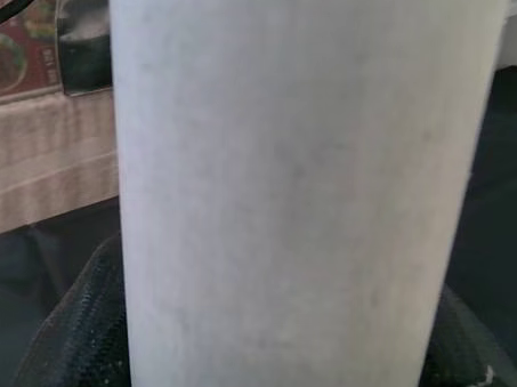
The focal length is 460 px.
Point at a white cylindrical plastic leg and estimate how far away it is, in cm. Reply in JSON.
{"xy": [304, 59], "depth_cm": 4.6}
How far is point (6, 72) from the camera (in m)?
0.641
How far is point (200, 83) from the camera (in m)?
0.049
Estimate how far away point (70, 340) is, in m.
0.062
